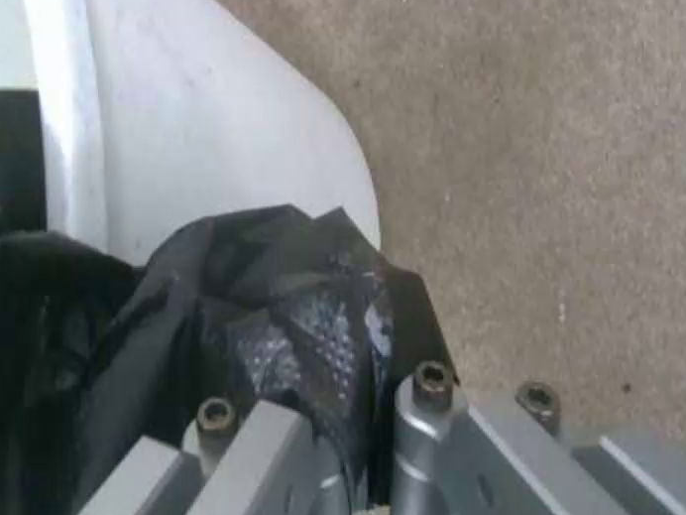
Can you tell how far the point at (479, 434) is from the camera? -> 8.5 centimetres.
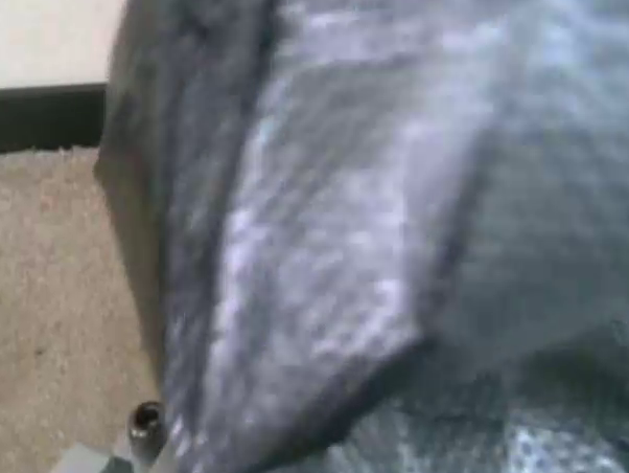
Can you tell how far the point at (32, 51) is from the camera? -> 44.2 centimetres.
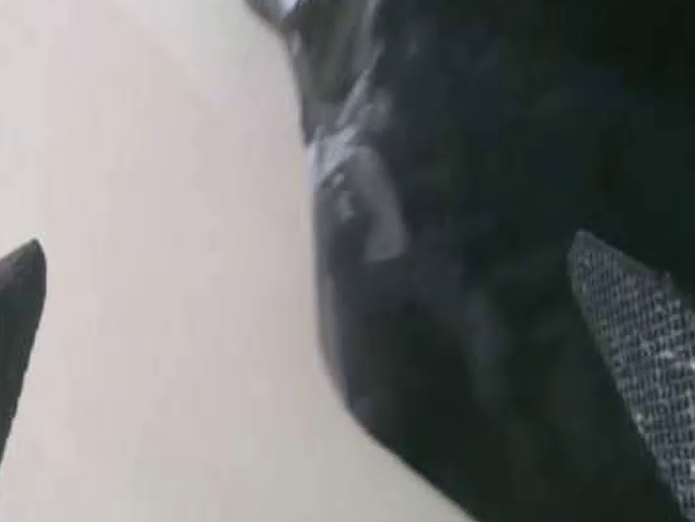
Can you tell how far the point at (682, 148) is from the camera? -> 23.1 centimetres.
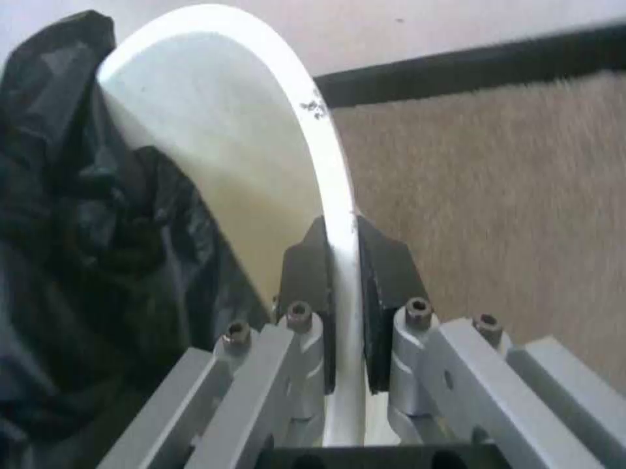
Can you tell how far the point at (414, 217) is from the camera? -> 40.5 centimetres.
